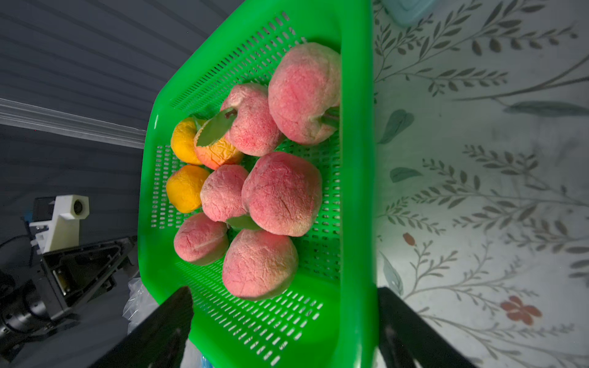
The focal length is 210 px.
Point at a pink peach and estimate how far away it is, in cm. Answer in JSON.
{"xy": [259, 264], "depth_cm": 16.2}
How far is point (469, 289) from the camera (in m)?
0.136
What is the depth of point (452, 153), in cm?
14.8
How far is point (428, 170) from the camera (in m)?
0.157
